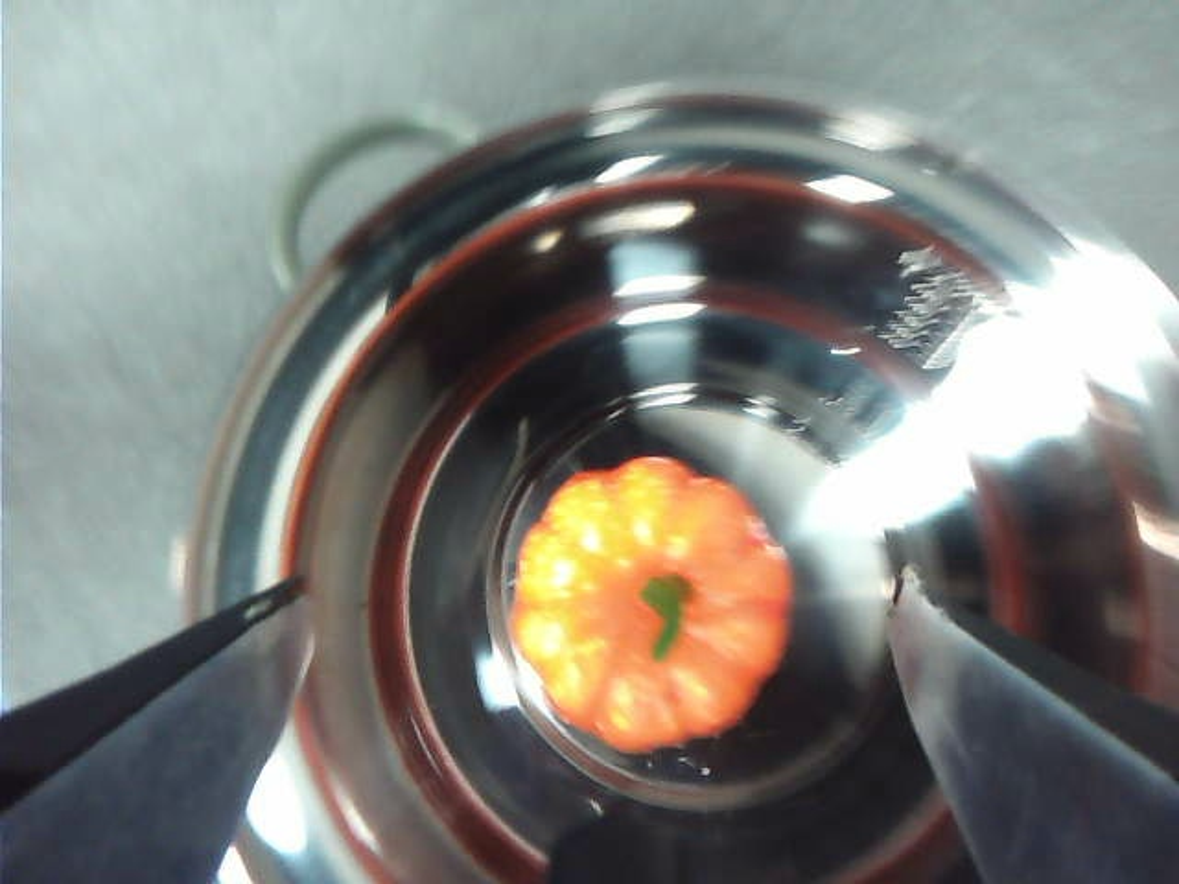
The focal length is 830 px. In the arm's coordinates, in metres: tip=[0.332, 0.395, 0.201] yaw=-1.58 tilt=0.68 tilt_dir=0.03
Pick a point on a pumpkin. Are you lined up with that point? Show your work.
Pumpkin: at (654, 603)
Spot straight below the gripper: (609, 635)
Error right in the picture ≈ 0.011 m
Error up in the picture ≈ 0.008 m
Picture right, in the arm's axes = (cos(yaw), sin(yaw)) = (cos(-1.58), sin(-1.58)) = (-0.009, -1.000)
Picture up, in the arm's axes = (-sin(yaw), cos(yaw)) = (1.000, -0.009)
Move = error right * picture right + error up * picture up = 0.011 * (-0.009, -1.000) + 0.008 * (1.000, -0.009) = (0.008, -0.011) m
New position = tip + move = (0.332, 0.395) + (0.008, -0.011) = (0.340, 0.384) m
Length of the move = sqrt(0.008^2 + (-0.011)^2) = 0.014 m
Lined up (within 0.02 m)? 0.014 < 0.02, so yes
